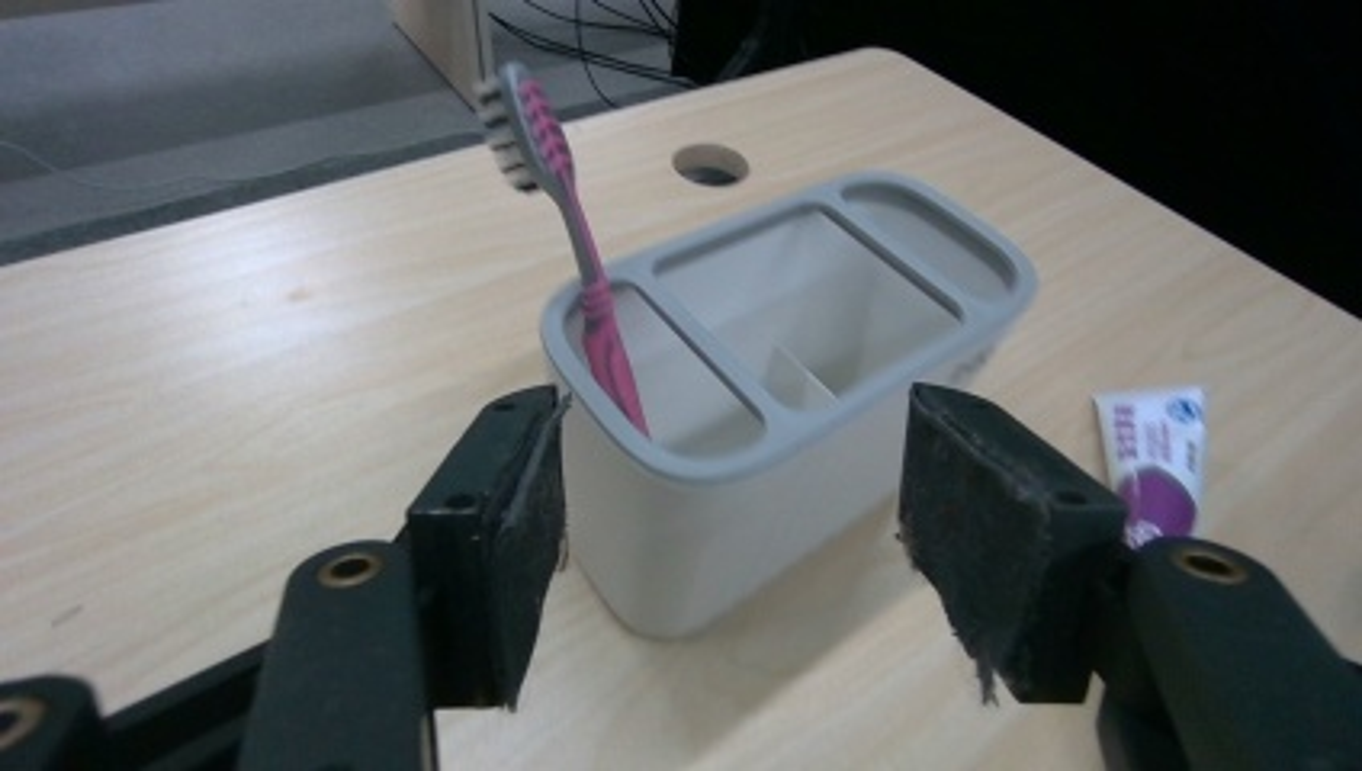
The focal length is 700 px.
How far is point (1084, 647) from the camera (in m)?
0.072
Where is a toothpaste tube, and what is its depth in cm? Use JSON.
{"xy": [1151, 422], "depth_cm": 31.0}
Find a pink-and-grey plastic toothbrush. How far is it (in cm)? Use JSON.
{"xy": [528, 139], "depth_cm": 16.9}
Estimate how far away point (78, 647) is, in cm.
22.4
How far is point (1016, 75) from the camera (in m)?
0.935
